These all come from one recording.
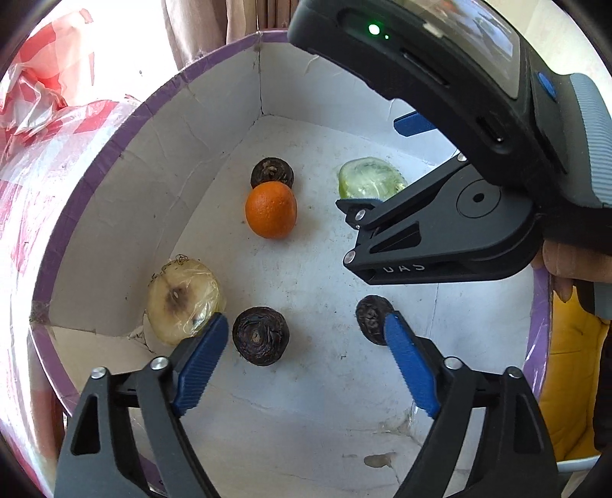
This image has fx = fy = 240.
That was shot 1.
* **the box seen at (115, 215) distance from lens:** 10.0 cm.
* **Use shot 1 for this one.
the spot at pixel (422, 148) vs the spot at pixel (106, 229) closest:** The spot at pixel (106, 229).
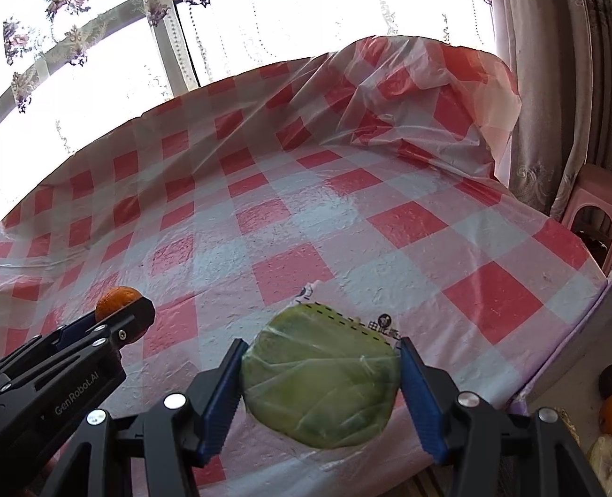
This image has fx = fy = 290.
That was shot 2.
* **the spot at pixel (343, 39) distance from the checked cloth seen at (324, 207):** 58.3 cm.
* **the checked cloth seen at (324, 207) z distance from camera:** 30.4 cm.
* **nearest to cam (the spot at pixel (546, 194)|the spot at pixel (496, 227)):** The spot at pixel (496, 227).
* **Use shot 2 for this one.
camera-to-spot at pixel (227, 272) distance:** 25.6 cm.
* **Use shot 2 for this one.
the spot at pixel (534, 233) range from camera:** 19.8 cm.
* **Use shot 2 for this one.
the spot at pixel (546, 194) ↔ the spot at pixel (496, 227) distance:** 93.4 cm.
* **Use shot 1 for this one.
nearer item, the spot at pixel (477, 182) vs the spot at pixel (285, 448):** The spot at pixel (477, 182).
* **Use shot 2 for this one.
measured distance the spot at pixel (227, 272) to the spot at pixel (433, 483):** 23.0 cm.
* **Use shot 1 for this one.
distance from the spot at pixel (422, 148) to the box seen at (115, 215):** 29.2 cm.
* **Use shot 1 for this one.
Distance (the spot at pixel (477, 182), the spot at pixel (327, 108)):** 21.7 cm.
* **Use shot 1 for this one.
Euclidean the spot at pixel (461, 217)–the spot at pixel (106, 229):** 16.7 cm.
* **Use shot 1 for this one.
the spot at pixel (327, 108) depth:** 22.9 cm.
